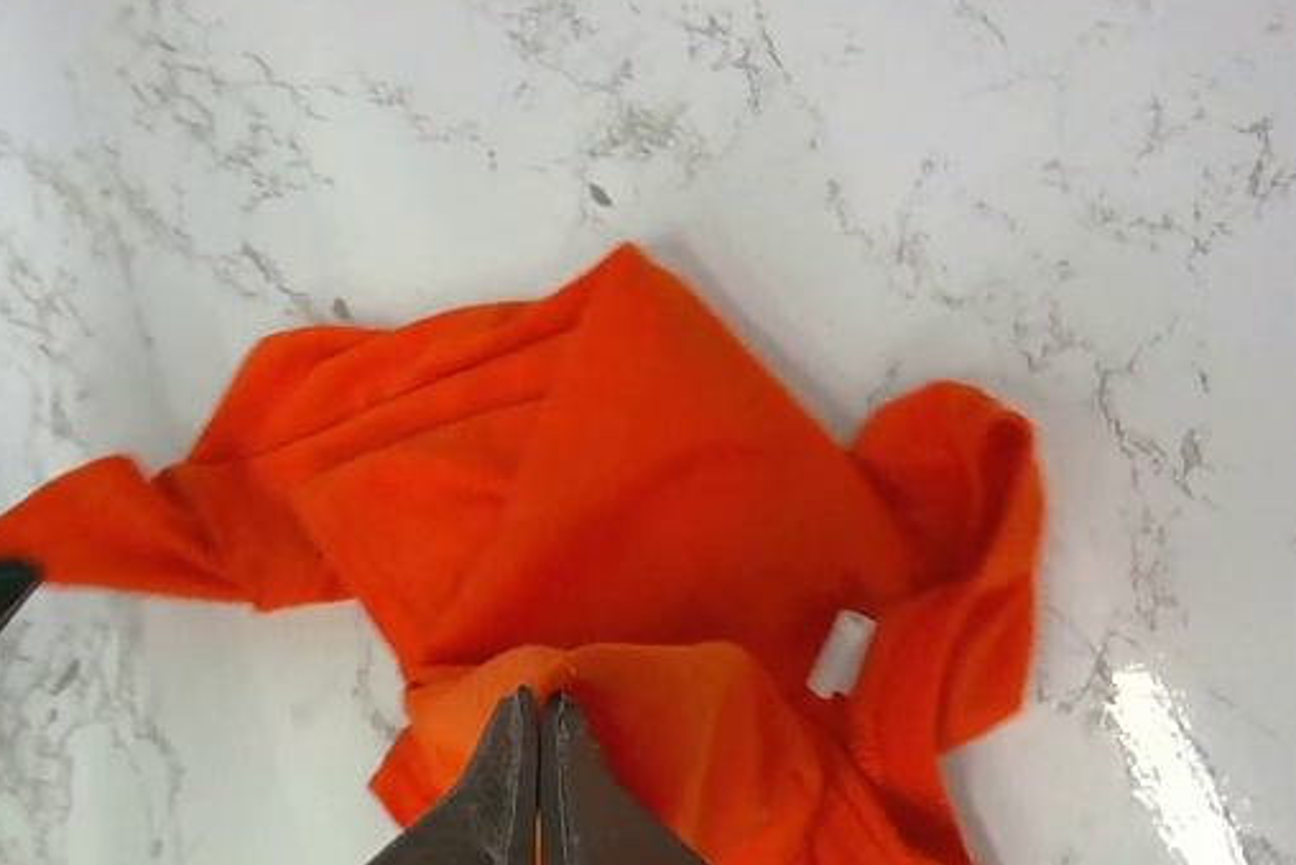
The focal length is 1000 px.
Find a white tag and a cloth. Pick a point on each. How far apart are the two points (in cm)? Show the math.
White tag: at (840, 659), depth ≈ 31.7 cm
Cloth: at (567, 491), depth ≈ 35.1 cm
Gap across the image ≈ 10.3 cm
Depth gap = 35.1 - 31.7 = 3.4 cm
Distance = sqrt(gap across the image^2 + depth gap^2) = sqrt(10.3^2 + 3.4^2) = 10.8 cm
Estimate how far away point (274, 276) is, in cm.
46.5
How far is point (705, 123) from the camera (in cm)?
37.4
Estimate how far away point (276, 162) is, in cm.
46.9
